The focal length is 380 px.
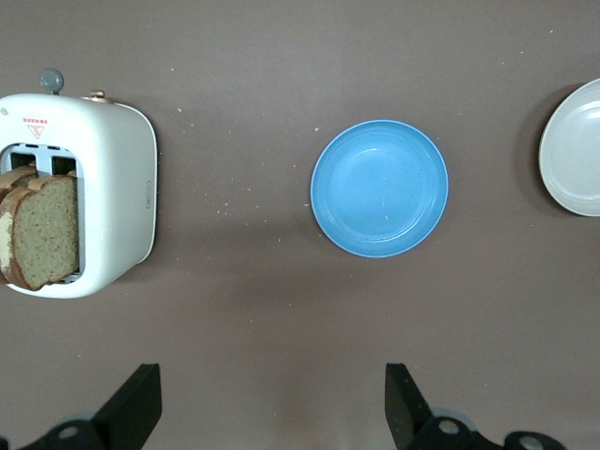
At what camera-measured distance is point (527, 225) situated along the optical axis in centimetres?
58.6

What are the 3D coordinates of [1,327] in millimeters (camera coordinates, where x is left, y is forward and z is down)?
(480, 604, 165)

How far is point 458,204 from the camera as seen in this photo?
57.7 centimetres

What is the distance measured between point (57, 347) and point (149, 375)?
23.74 inches

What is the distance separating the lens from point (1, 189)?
1.152ft

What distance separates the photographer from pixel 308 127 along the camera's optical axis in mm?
548

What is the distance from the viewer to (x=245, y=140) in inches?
21.66

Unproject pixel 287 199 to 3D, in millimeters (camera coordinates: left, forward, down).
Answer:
(19, 571, -38)

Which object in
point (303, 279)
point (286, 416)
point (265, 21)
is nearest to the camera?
point (265, 21)

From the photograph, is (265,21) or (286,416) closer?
(265,21)

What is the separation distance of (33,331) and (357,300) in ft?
1.722

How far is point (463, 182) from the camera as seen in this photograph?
22.45 inches

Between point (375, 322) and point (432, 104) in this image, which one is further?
point (375, 322)

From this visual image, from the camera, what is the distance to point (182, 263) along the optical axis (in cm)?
58.8

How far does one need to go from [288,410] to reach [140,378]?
1.904 ft

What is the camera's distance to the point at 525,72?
538 mm

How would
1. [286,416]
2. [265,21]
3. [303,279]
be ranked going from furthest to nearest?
[286,416] > [303,279] > [265,21]

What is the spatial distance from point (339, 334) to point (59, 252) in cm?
41.6

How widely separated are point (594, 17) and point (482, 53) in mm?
156

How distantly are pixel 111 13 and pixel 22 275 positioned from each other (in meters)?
0.368

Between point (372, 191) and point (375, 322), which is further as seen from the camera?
point (375, 322)

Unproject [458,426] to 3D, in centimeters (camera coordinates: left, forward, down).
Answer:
(-4.3, 10.2, 5.5)

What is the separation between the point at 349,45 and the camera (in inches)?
20.69
